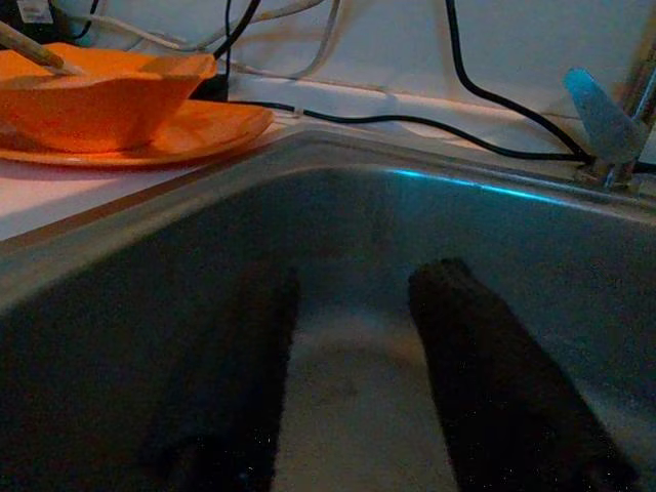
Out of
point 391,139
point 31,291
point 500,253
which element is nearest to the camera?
point 31,291

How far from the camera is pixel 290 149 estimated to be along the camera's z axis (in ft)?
1.154

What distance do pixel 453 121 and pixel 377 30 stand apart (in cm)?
11.6

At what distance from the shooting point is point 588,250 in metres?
0.299

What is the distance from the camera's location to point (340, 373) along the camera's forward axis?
0.356 metres

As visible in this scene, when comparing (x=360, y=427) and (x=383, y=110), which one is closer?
(x=360, y=427)

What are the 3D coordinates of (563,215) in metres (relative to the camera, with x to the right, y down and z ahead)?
(0.171, -0.020, 0.299)

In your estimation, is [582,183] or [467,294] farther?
[582,183]

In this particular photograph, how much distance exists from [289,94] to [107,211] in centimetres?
28.0

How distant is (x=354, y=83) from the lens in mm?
433

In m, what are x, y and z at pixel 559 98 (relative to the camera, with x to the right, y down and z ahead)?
(0.196, -0.122, 0.347)

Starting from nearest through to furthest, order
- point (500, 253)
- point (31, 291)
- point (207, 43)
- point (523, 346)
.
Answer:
point (523, 346)
point (31, 291)
point (500, 253)
point (207, 43)

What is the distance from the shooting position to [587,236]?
29.6cm

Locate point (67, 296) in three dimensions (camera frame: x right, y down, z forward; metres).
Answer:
(-0.115, 0.024, 0.180)

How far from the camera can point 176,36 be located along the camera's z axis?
49.1 centimetres

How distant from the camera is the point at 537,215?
1.006 ft

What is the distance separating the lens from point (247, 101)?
1.534 ft

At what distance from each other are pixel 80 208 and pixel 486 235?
281mm

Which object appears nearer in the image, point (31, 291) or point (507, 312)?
point (507, 312)

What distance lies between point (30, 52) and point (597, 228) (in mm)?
361

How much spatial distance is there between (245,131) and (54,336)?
0.218 meters

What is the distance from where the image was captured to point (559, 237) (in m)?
0.305

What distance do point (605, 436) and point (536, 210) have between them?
27.9 cm
